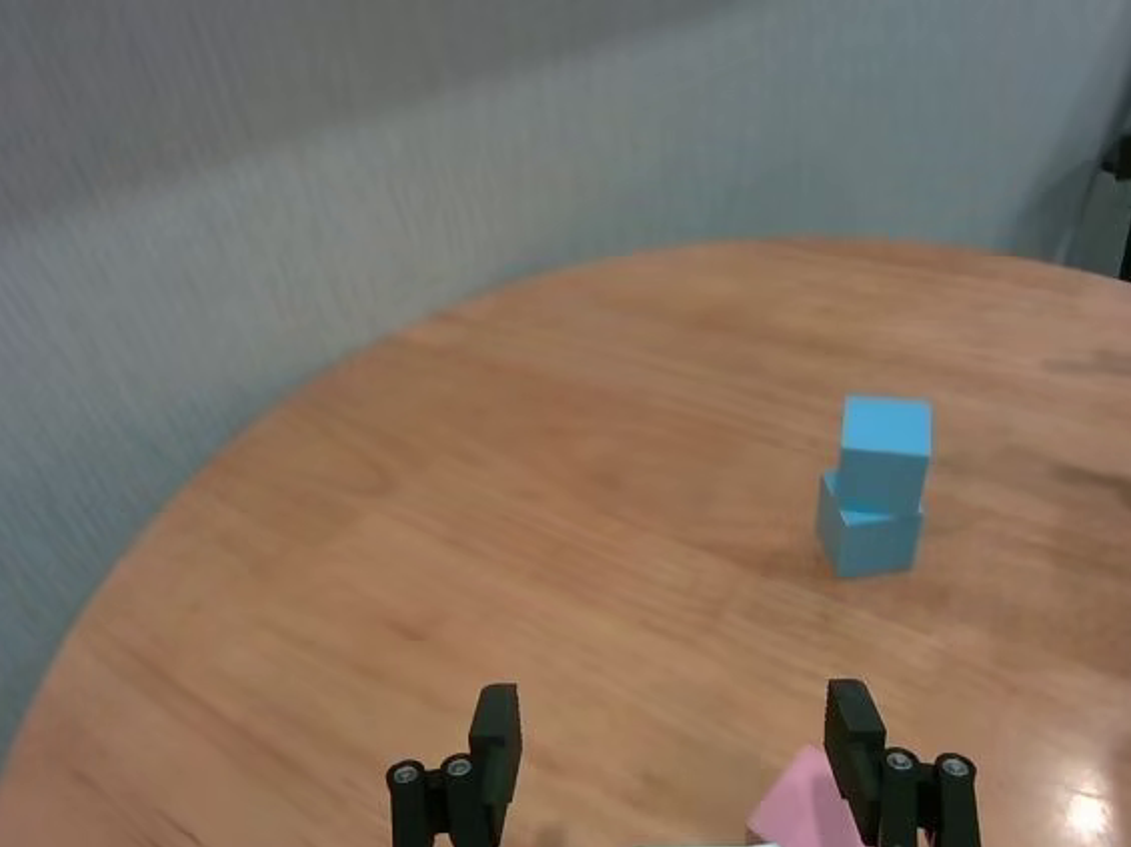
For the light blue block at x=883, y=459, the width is 30 millimetres.
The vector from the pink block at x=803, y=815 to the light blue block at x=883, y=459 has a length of 123 millimetres.
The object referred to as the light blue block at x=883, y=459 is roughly 42 millimetres long.
